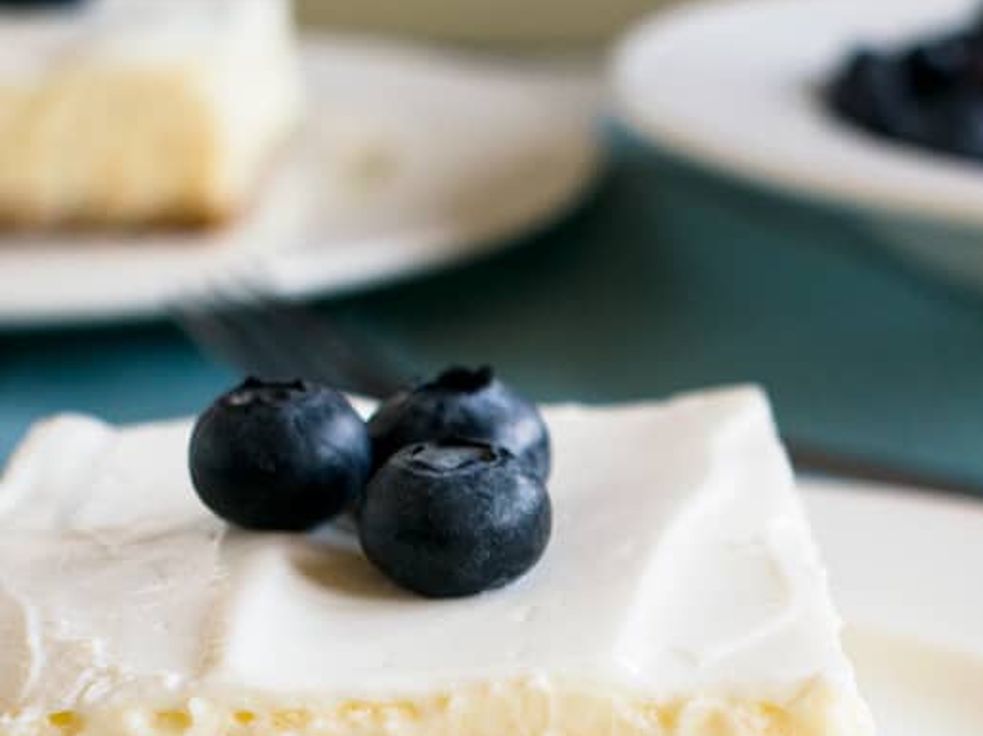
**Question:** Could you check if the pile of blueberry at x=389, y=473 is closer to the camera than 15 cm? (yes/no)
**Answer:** no

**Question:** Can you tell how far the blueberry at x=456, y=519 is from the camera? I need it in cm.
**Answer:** Relative to the camera, the blueberry at x=456, y=519 sits at a depth of 28 cm.

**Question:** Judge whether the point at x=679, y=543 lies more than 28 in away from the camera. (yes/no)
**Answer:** no

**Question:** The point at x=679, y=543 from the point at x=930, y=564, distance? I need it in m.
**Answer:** The Euclidean distance from the point at x=679, y=543 to the point at x=930, y=564 measures 0.05 m.

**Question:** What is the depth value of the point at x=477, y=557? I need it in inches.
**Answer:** The distance from the camera to the point at x=477, y=557 is 11 in.

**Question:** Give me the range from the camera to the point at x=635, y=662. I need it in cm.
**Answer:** The point at x=635, y=662 sits 28 cm from the camera.

